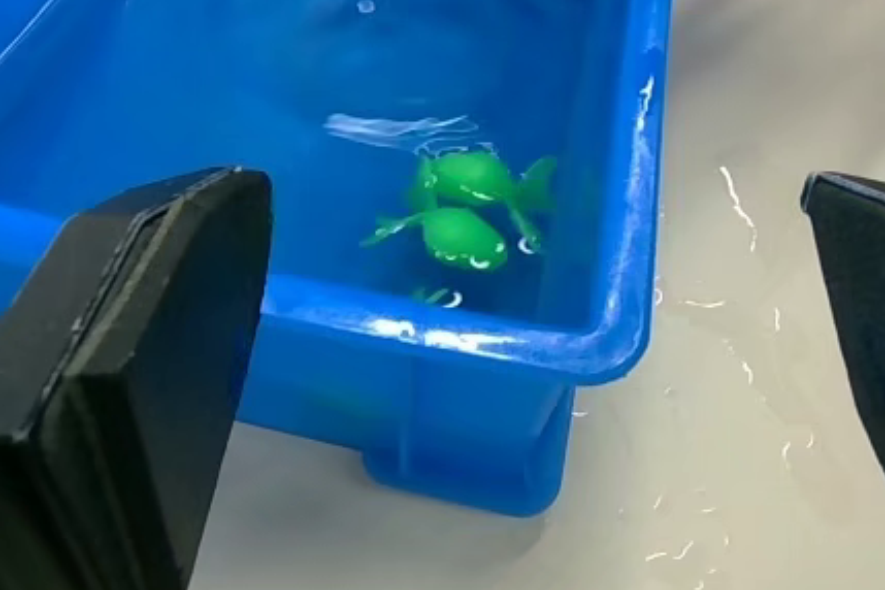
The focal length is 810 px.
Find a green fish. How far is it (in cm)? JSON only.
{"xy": [461, 178], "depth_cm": 20.3}
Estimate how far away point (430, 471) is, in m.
0.17
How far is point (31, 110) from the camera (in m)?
0.21
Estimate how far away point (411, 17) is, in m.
0.25
